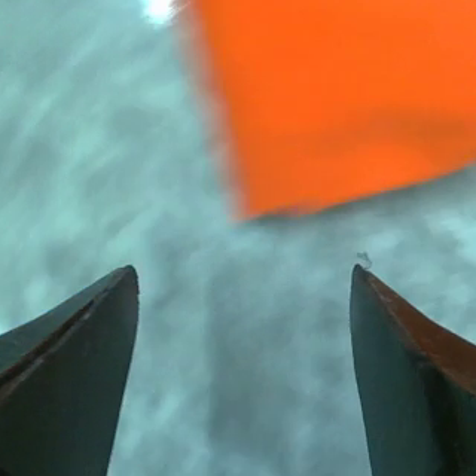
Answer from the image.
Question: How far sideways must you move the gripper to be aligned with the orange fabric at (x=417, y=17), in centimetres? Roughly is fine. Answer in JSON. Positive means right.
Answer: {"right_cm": 5}

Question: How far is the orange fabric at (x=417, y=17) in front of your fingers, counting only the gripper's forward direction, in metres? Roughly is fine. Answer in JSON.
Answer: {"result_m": 0.07}

